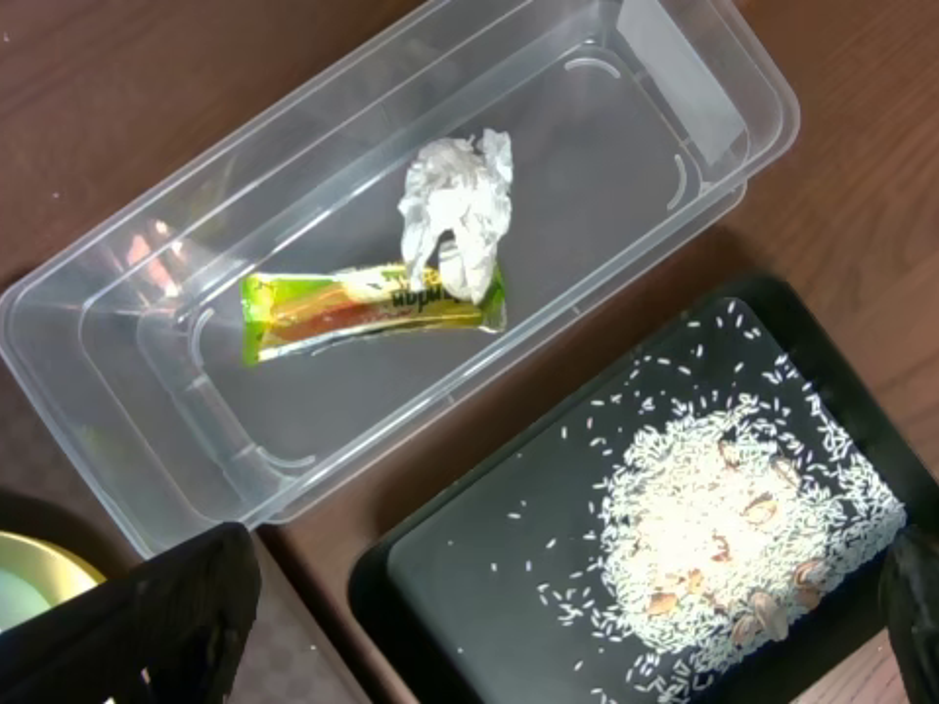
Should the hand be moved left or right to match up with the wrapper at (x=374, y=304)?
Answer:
left
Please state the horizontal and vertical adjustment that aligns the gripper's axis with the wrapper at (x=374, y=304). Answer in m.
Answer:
0.097 meters left / 0.043 meters down
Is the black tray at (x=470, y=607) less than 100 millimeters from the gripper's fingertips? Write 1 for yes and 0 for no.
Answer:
0
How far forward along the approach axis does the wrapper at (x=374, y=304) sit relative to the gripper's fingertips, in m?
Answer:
about 0.233 meters
